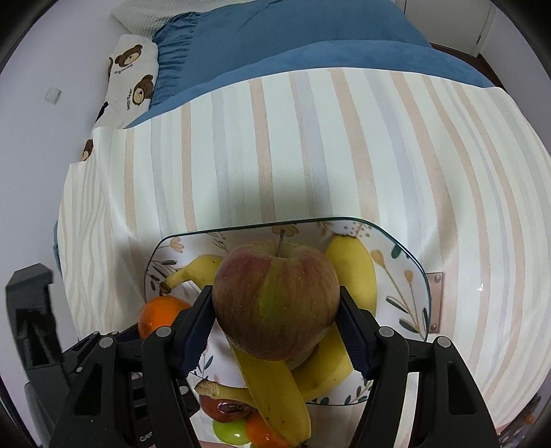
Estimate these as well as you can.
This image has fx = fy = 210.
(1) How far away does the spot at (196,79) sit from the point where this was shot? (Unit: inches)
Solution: 23.7
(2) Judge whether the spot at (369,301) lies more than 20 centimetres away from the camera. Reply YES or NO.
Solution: NO
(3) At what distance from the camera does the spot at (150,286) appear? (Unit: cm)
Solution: 20.1
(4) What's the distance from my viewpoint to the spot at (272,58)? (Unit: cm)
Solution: 17.0
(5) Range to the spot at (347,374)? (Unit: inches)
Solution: 4.8
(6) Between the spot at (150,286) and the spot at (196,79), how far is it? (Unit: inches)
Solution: 30.3
